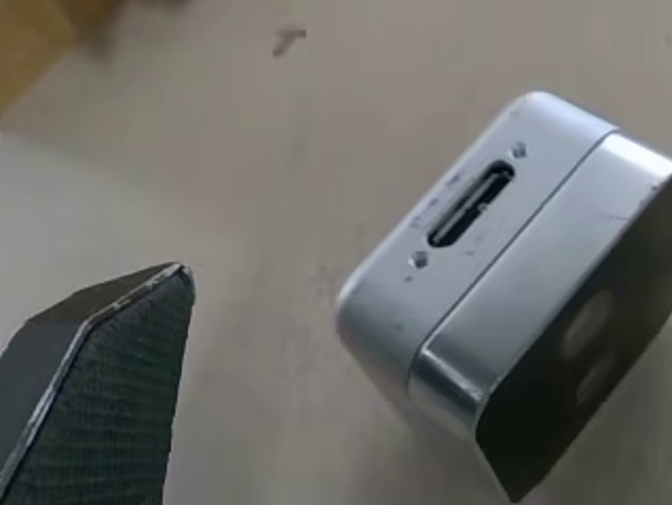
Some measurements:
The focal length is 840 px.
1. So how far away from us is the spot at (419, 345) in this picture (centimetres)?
9.0 centimetres
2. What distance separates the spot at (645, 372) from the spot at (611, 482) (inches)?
0.6 inches
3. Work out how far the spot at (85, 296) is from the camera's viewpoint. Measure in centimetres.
8.8 centimetres
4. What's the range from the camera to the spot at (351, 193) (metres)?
0.141 metres
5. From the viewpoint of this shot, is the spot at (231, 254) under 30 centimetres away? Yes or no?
Yes
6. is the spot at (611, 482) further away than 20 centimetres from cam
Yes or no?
No
